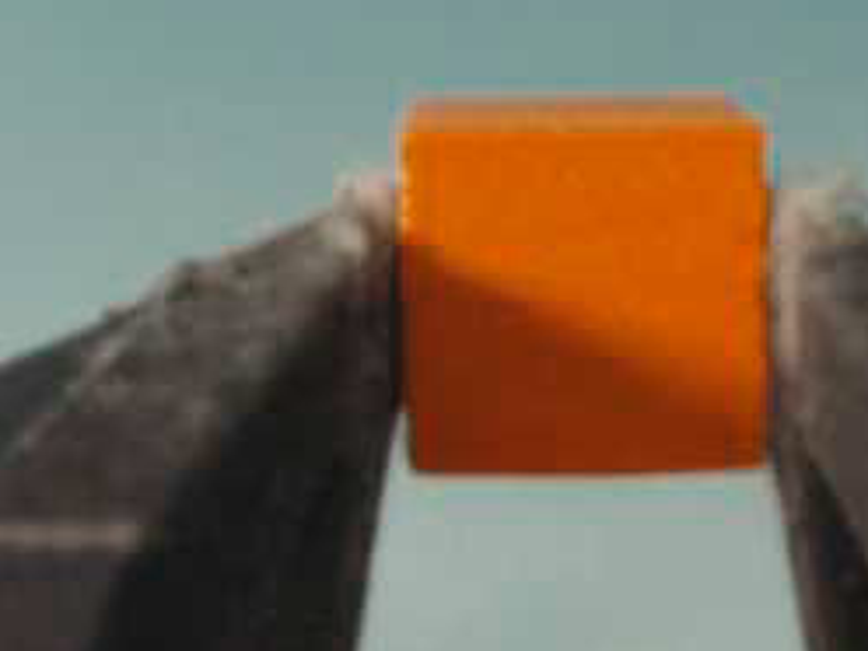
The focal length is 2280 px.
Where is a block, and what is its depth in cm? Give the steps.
Position in the image: (586, 236)
Endpoints: (584, 99), (584, 470)
Span in pixels = 470 - 99 = 371 px
Physical span ≈ 2.3 cm
Distance from the camera = focal length · physical span / span in pixels = 2280 · 2.3 / 371 = 14.1 cm
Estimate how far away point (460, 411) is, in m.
0.141
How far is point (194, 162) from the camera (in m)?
0.351
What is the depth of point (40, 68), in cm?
35.1
